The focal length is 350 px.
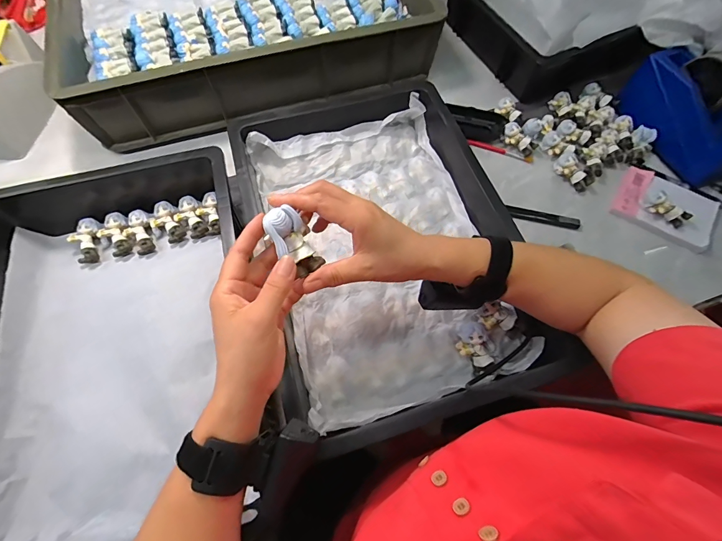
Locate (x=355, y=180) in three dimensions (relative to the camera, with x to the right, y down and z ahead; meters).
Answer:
(-0.009, -0.135, 0.521)

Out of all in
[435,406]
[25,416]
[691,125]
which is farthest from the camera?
[691,125]

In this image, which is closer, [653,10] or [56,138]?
[653,10]

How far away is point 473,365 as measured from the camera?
402mm

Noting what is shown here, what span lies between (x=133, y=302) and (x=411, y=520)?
0.404 meters

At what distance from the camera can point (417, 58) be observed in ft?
1.903

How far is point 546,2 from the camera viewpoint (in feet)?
1.527

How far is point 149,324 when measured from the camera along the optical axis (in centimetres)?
43.0

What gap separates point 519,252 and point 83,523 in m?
0.517

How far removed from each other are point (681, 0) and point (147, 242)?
2.452ft

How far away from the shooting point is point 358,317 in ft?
1.383

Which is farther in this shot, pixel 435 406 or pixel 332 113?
pixel 332 113

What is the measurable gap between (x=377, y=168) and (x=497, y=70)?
290 mm

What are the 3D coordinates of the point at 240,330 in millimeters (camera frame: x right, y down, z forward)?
(-86, 43, 249)

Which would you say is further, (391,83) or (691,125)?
(391,83)

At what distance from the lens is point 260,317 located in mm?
250

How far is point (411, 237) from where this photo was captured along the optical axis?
1.016 ft

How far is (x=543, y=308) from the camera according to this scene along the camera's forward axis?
33.0 cm

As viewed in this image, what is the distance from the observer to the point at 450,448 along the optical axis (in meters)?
0.280

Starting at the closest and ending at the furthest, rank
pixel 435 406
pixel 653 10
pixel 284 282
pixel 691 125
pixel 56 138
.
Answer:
pixel 284 282, pixel 435 406, pixel 691 125, pixel 653 10, pixel 56 138

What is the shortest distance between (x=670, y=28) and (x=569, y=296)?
416 millimetres

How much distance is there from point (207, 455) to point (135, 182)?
434mm

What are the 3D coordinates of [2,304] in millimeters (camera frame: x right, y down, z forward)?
(-415, 39, 405)
